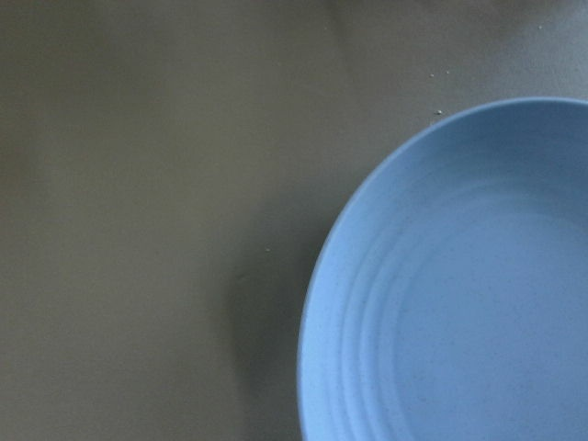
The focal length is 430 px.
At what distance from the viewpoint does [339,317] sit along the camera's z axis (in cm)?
17.6

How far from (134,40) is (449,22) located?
0.157m

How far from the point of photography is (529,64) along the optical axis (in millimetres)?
220

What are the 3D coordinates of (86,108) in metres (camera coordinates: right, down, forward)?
(-0.093, -0.051, 0.191)

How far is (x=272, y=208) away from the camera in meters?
0.194

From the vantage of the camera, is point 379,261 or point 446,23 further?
point 446,23

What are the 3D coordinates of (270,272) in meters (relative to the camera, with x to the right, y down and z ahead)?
(-0.010, 0.022, 0.189)

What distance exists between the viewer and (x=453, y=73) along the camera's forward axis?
0.704 feet

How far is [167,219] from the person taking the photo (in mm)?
188

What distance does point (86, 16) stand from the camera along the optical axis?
198 mm

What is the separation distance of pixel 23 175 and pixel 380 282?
16.2 cm

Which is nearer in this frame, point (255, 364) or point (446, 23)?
point (255, 364)

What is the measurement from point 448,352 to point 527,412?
0.143 ft

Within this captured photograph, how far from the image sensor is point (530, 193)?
20.4 cm

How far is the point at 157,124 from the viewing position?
0.636 feet

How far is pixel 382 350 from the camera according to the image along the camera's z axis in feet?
0.605

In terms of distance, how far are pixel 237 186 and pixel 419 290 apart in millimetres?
95

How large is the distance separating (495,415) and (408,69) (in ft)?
0.544

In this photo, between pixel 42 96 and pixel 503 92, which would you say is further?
pixel 503 92

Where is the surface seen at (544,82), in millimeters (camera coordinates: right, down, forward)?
(130, -73, 220)

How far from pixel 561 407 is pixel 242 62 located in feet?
0.706
